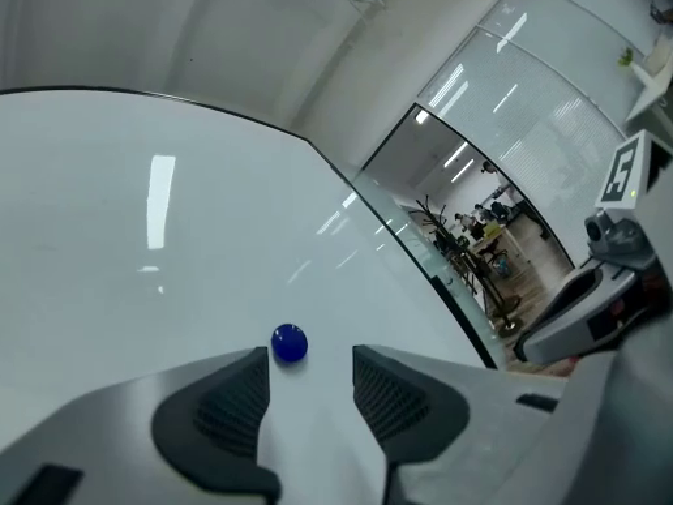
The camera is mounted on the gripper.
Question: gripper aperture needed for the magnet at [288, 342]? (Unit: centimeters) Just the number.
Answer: 2.6

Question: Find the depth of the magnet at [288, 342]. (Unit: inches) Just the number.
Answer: 5.4

